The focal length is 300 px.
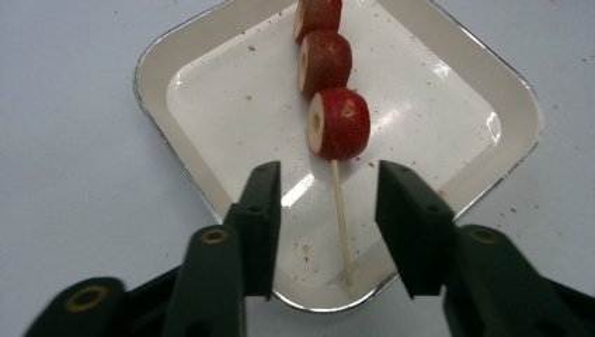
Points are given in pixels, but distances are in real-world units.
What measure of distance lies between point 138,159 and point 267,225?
0.102 m

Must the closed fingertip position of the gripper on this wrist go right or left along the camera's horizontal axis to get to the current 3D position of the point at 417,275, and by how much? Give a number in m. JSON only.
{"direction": "right", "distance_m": 0.018}

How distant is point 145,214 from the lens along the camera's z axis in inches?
5.35

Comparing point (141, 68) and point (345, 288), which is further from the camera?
point (141, 68)

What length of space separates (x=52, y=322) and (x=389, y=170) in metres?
0.083

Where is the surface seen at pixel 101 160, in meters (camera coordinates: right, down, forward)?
(-0.093, -0.003, 0.144)

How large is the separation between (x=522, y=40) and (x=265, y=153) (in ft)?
0.538

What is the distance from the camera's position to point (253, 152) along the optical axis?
0.144 meters

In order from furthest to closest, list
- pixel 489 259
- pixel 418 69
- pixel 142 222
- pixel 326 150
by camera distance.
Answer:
pixel 418 69 > pixel 142 222 > pixel 326 150 > pixel 489 259

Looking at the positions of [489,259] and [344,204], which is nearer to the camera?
[489,259]

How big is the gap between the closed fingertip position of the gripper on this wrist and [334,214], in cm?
2.7

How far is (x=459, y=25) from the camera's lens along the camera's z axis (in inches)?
5.97

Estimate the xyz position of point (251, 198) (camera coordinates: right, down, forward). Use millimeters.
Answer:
(-11, 8, 77)

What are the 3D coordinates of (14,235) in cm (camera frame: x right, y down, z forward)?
(-12.3, 2.9, 13.1)

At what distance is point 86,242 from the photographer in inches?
5.16

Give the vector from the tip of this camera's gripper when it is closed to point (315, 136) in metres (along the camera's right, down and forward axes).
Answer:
(-0.003, -0.019, 0.008)

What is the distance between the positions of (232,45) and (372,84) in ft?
0.257

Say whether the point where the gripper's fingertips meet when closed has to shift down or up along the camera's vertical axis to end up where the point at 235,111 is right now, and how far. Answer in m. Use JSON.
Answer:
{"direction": "up", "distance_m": 0.035}

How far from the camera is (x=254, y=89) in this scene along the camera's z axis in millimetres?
155

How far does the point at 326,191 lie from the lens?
0.138 metres

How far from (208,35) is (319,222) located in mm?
111

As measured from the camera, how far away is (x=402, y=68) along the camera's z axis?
162mm

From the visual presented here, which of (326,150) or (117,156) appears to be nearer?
(326,150)

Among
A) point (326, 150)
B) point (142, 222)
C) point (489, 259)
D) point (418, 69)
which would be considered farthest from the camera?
point (418, 69)

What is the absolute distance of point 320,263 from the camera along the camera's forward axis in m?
0.128

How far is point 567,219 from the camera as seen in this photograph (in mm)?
139

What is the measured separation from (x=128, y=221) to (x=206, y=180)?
0.040 m
